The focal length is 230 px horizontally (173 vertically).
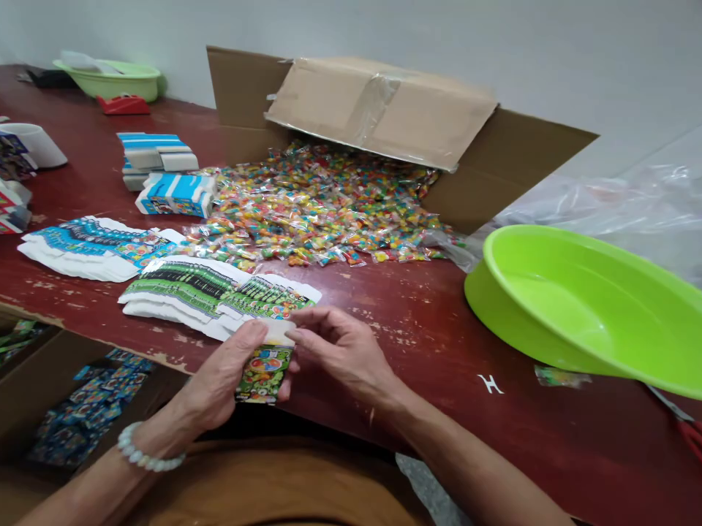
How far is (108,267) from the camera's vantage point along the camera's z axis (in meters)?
0.30

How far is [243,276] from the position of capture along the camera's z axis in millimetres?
358

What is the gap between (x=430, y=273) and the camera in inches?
20.82

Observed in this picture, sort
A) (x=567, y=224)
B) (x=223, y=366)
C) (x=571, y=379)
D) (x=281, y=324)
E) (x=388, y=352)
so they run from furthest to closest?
(x=567, y=224), (x=571, y=379), (x=388, y=352), (x=281, y=324), (x=223, y=366)

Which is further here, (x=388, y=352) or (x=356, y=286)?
(x=356, y=286)

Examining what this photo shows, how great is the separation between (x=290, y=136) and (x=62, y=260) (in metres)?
0.60

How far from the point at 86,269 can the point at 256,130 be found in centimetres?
53.2

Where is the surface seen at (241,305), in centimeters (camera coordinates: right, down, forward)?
(-16.4, 8.5, 32.1)

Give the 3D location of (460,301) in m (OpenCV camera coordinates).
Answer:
(0.204, 0.099, 0.493)

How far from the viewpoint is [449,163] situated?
1.466 ft

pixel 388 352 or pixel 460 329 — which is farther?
pixel 460 329

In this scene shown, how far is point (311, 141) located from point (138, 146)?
38.5cm

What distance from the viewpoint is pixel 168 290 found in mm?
293

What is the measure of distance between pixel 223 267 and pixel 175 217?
0.23 metres

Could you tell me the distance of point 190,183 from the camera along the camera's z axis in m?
0.44

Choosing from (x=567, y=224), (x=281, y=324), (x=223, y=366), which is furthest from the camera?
(x=567, y=224)

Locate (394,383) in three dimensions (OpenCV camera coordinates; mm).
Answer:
(37, 147, 224)

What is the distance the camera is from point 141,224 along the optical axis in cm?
40.1

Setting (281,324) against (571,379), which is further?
(571,379)

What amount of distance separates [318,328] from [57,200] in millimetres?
656

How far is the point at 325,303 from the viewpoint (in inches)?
15.54

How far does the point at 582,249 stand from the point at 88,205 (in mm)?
1030

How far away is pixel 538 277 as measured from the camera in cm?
56.2
